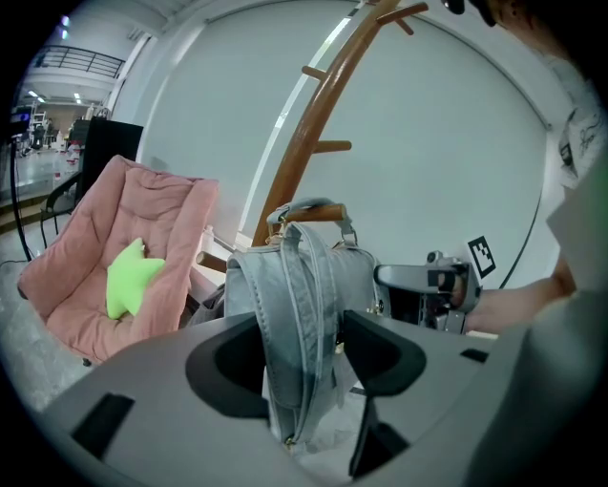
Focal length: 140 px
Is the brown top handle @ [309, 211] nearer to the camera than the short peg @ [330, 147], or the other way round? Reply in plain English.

The brown top handle is nearer the lens.

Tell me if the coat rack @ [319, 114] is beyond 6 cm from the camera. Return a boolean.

True

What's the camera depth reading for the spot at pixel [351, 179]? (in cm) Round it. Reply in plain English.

Roughly 57 cm from the viewpoint.

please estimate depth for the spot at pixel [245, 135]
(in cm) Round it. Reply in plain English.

It's 63 cm away.

